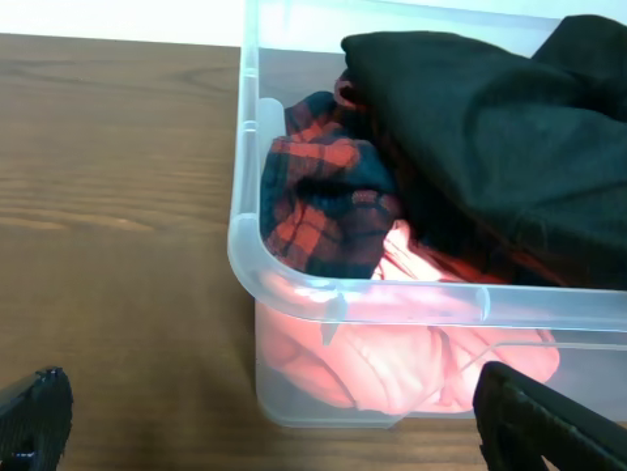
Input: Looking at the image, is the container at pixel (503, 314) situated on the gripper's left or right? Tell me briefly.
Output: The container lies to the gripper's right.
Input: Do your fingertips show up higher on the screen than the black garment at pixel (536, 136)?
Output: No.
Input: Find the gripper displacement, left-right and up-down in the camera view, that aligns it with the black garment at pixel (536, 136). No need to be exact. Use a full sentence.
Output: The horizontal and vertical correction to target the black garment at pixel (536, 136) is 11 centimeters to the right and 3 centimeters up.
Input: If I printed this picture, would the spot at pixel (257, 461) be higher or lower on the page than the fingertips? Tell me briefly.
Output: In the picture, the spot at pixel (257, 461) appears lower than the fingertips.
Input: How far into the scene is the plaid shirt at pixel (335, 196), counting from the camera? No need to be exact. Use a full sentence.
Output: The z-distance from the camera to the plaid shirt at pixel (335, 196) is 22 centimeters.
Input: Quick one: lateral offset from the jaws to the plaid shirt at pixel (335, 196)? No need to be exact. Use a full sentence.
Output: To be in line with the plaid shirt at pixel (335, 196), the fingertips should slide 4 centimeters to the right.
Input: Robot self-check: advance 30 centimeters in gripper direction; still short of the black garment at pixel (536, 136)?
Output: No
